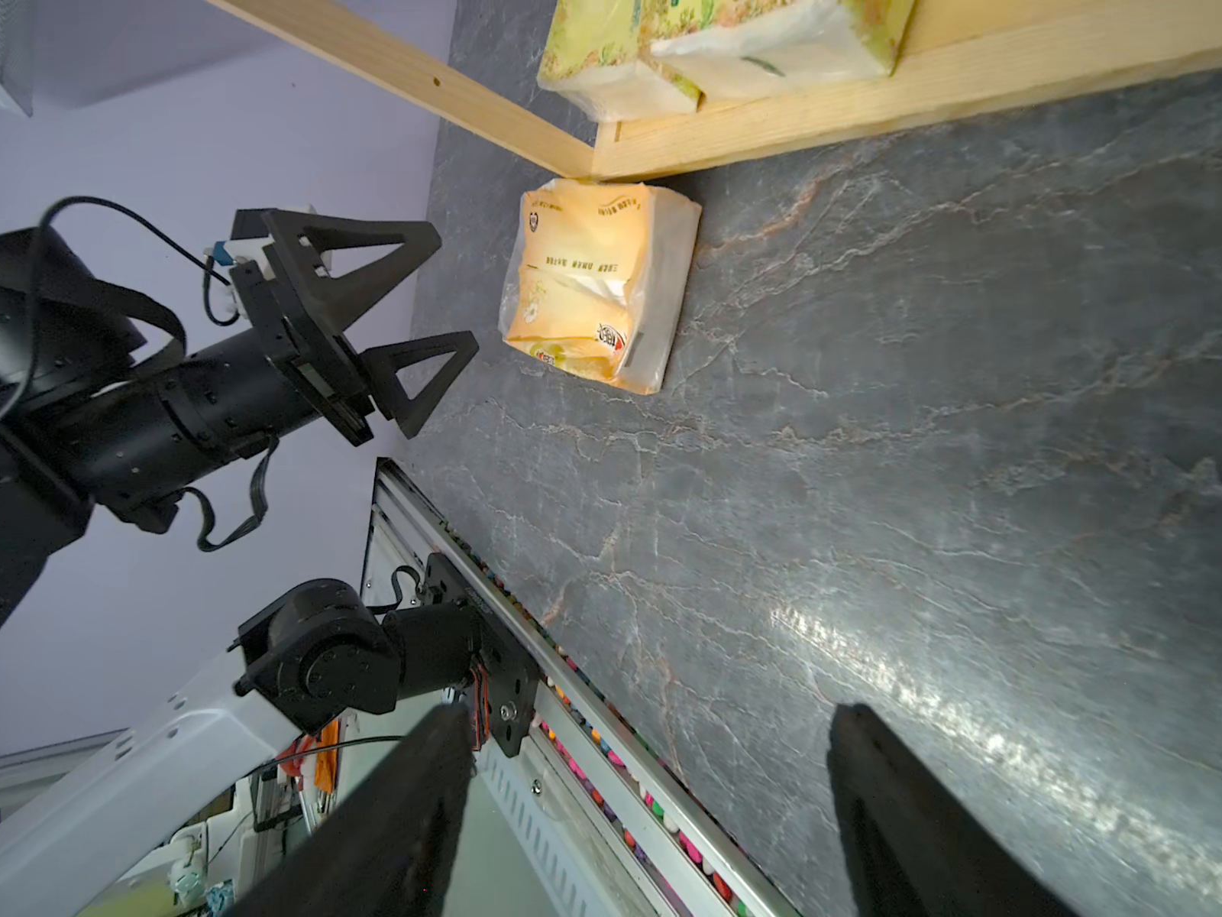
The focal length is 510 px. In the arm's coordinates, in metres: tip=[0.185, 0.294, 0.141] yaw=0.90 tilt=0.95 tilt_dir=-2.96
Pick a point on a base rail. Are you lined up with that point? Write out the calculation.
Base rail: at (617, 734)
Where the gripper would land if lowered vertically: (910, 630)
Offset right in the picture ~ -0.163 m
Offset up in the picture ~ -0.081 m
Picture right, in the arm's axes = (cos(yaw), sin(yaw)) = (cos(0.90), sin(0.90)) = (0.622, 0.783)
Picture up, in the arm's axes = (-sin(yaw), cos(yaw)) = (-0.783, 0.622)
Move = offset right * picture right + offset up * picture up = -0.163 * (0.622, 0.783) + (-0.081) * (-0.783, 0.622) = (-0.038, -0.178) m
Target = tip + move = (0.185, 0.294) + (-0.038, -0.178) = (0.147, 0.116) m
Length of the move = sqrt((-0.038)**2 + (-0.178)**2) = 0.182 m
Lined up (within 0.02 m)? 0.182 >= 0.02, so no
